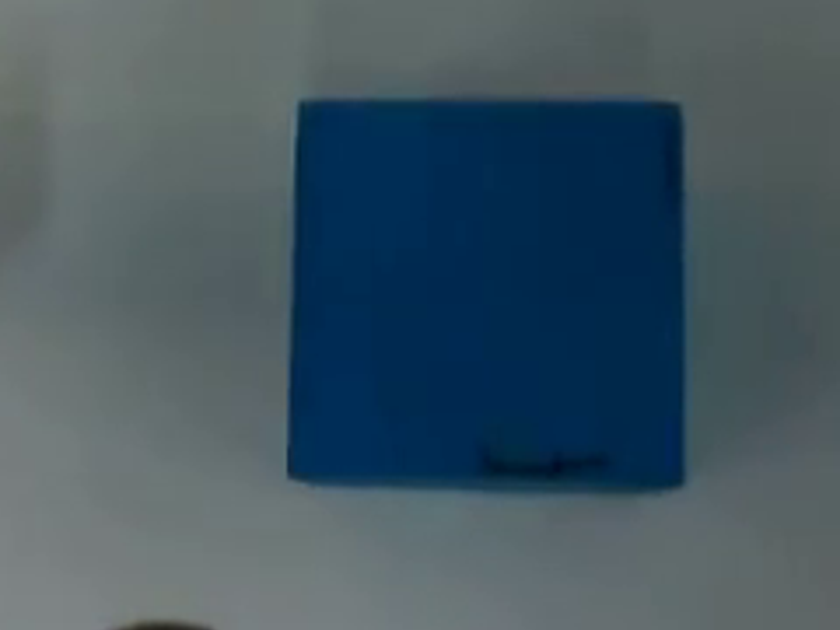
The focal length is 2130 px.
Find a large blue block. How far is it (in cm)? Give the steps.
Position in the image: (488, 295)
Edge pixels: (292, 295), (684, 295)
Size in pixels = 684 − 292 = 392 px
Actual size ≈ 4.9 cm
Distance = focal length × actual size / size in pixels = 2130 × 4.9 / 392 = 26.6 cm
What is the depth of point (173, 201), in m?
0.33
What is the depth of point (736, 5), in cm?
32.3
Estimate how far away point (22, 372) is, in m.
0.32
